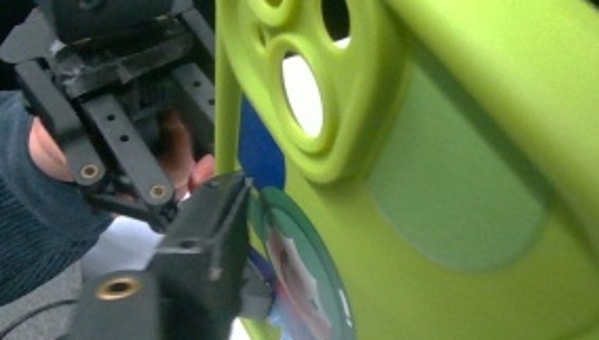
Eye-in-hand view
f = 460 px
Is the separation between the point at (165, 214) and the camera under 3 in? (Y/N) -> N
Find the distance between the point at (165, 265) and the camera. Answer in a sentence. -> Looking through the camera, the point at (165, 265) is about 2.8 in away.
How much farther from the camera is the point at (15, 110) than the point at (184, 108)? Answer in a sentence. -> From the viewpoint, the point at (15, 110) is farther than the point at (184, 108) by approximately 1.4 in.
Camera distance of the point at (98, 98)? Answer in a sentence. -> The image puts the point at (98, 98) at a depth of 6.4 in.
